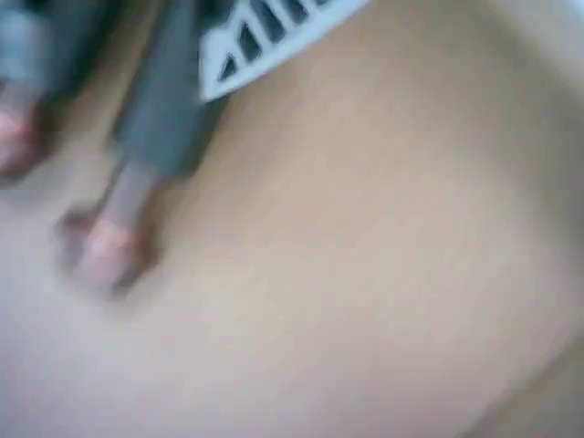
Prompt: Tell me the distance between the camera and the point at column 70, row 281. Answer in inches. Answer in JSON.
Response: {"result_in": 7.0}

